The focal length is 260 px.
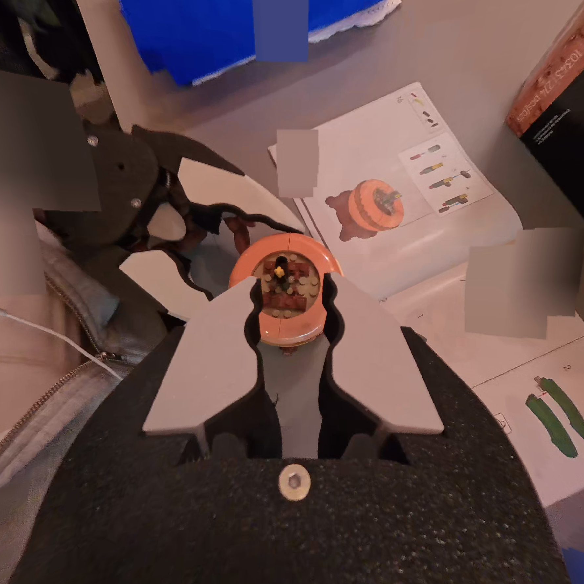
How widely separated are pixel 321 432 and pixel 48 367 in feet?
0.69

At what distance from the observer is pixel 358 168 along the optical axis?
0.27 metres

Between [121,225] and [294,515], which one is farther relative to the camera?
[121,225]

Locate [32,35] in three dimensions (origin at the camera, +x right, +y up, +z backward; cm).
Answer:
(-76.8, 76.1, -82.3)

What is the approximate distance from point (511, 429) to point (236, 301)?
0.826 ft

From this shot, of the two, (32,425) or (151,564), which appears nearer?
(151,564)

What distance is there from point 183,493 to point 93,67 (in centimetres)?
115.8

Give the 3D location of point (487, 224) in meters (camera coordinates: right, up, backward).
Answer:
(0.183, 0.063, -0.245)

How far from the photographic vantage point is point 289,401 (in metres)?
0.23

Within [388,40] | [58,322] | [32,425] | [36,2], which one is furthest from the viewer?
[36,2]

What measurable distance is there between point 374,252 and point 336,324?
0.17 meters

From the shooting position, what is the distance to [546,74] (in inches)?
8.76

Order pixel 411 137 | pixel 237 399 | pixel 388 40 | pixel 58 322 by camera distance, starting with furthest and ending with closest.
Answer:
1. pixel 388 40
2. pixel 411 137
3. pixel 58 322
4. pixel 237 399

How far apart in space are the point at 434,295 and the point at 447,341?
1.67 inches

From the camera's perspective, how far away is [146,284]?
0.17 metres

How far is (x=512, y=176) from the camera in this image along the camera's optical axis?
0.26 meters

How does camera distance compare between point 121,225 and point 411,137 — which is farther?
point 411,137

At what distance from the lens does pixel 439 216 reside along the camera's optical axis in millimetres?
252

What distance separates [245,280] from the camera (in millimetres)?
119

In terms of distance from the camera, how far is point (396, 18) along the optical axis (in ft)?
1.01

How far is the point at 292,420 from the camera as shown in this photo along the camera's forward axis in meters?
0.23

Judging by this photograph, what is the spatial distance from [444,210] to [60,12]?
107.3 centimetres

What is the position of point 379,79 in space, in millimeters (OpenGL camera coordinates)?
(96, 232, -294)
